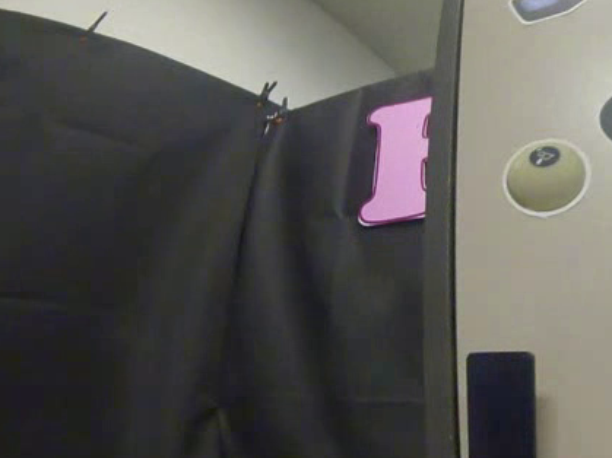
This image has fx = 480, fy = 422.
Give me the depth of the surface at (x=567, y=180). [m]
0.202
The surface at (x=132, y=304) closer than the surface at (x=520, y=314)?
No.
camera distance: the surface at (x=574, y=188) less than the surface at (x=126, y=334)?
Yes.
